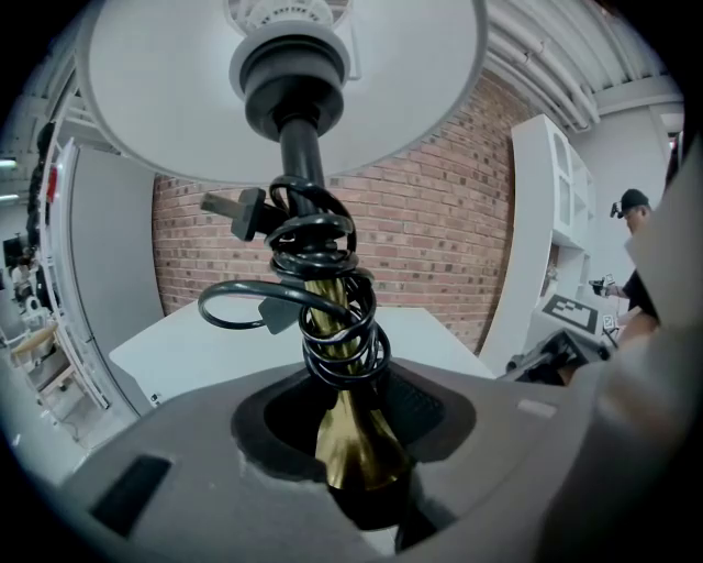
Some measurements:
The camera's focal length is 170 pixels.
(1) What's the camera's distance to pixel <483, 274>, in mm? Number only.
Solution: 850
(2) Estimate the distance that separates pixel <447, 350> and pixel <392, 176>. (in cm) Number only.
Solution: 76.5
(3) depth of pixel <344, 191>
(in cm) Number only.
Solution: 69.2
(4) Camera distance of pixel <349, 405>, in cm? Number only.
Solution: 9.0
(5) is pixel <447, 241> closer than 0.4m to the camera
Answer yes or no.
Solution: no
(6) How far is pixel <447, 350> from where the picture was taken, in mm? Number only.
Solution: 514
